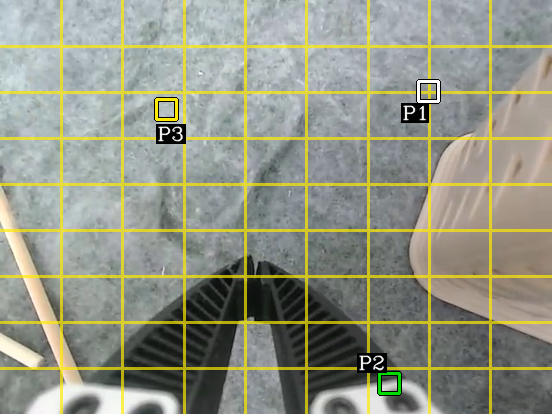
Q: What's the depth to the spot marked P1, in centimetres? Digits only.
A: 17.2
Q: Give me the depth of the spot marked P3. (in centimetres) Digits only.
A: 18.5
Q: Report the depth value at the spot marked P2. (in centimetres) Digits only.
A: 7.8
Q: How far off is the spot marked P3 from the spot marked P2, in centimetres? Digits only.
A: 15.2
